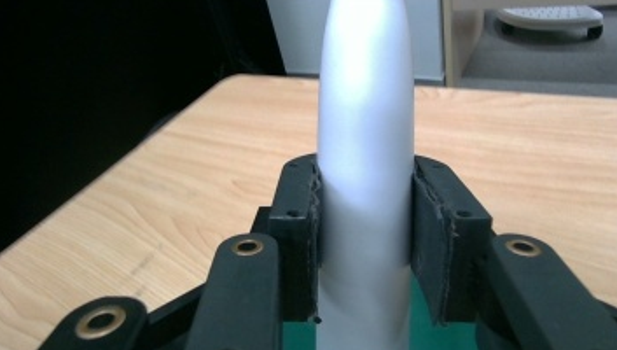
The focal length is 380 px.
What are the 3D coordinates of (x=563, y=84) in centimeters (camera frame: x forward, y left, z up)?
(129.8, -92.0, 32.4)

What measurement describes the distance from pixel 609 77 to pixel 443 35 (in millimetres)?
613

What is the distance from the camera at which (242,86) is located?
495mm

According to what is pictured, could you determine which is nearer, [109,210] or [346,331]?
[346,331]

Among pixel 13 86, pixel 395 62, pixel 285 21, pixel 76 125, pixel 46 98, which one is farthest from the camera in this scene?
pixel 285 21

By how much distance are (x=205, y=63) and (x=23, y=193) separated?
2.272 ft

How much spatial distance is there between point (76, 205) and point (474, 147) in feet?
1.225

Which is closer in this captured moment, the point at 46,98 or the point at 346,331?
the point at 346,331

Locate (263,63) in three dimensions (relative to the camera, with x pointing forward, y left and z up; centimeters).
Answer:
(146.4, 17.3, 42.9)

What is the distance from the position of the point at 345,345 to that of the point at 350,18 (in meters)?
0.078

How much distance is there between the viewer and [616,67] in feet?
4.254

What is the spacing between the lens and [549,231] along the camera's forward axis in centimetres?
22.8

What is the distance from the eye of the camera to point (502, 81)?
141.1 centimetres

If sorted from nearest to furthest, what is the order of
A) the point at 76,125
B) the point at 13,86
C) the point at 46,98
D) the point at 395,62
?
1. the point at 395,62
2. the point at 13,86
3. the point at 46,98
4. the point at 76,125

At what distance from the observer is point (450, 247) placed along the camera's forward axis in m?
0.072

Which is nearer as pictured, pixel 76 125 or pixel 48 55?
pixel 48 55

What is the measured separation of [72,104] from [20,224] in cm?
34.8

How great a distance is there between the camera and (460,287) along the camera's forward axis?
0.242 ft

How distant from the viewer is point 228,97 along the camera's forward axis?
48.3 cm

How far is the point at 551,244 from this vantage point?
22.2cm

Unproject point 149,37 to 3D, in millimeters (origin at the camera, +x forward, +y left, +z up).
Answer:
(1243, 513, 445)

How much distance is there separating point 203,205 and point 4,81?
932 mm

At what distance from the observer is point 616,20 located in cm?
154.7
